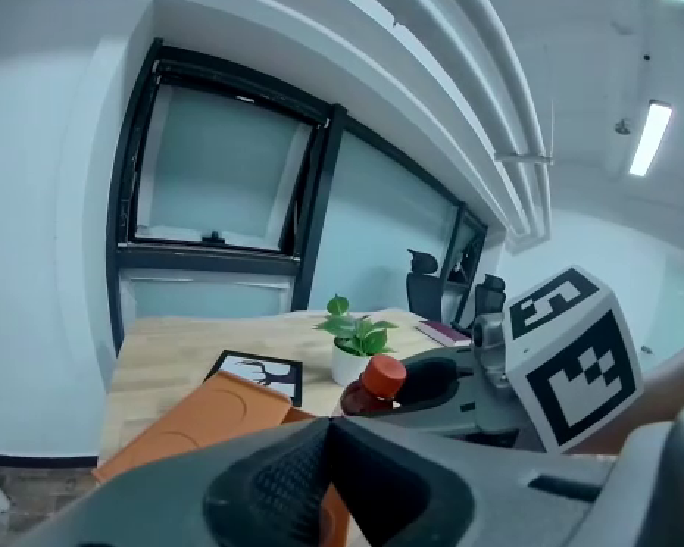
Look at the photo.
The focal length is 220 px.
Tell me how far into the scene the surface at (287, 244) sits, measured from the camera. Measure in cm. Leave out the unit. -> 130
Tell me how far into the scene the surface at (321, 300) sits, measured from the camera. Measure in cm. Leave out the unit. -> 146
Tell me how far into the scene the surface at (496, 333) sits, measured from the camera. Measure in cm. Leave out the unit. -> 13
Tell me how far into the scene the surface at (330, 319) sits, measured from the camera. Measure in cm. Leave out the unit. -> 46
Tell me how far into the scene the surface at (240, 313) sits, measured from the camera. Measure in cm. Leave out the unit. -> 112
